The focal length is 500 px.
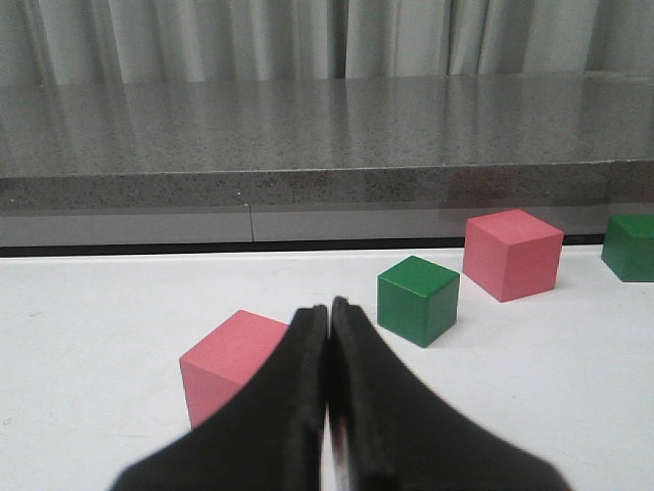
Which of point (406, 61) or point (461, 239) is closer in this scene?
point (461, 239)

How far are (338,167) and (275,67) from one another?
26.57 inches

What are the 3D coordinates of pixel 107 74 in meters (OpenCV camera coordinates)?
(-0.499, -0.342, 1.155)

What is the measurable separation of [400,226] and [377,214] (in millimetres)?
30

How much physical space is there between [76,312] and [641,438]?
459 millimetres

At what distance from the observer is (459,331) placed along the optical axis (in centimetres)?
42.3

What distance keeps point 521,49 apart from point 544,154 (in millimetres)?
679

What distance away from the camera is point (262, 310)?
1.521 ft

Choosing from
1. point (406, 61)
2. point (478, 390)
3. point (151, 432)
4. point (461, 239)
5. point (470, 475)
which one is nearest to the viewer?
point (470, 475)

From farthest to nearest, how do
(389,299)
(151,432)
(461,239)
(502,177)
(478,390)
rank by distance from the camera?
(461,239) > (502,177) > (389,299) > (478,390) > (151,432)

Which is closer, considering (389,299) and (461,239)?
(389,299)

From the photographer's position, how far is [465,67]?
110.2 centimetres

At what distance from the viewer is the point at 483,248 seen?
0.469 m

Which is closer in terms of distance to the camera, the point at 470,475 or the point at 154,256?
the point at 470,475

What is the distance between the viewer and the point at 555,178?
1.698 ft

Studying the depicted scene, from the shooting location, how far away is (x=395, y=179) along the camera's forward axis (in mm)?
521

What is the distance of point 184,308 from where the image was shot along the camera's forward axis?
1.540 ft

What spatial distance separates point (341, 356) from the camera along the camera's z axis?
0.093 metres

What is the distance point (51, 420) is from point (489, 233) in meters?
0.375

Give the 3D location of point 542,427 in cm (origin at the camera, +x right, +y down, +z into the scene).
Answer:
(14.0, 13.2, 33.2)

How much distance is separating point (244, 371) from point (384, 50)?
0.966m

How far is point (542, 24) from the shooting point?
106.7 cm

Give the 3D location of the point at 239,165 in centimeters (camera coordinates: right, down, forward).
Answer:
(-9.4, -6.4, 53.9)
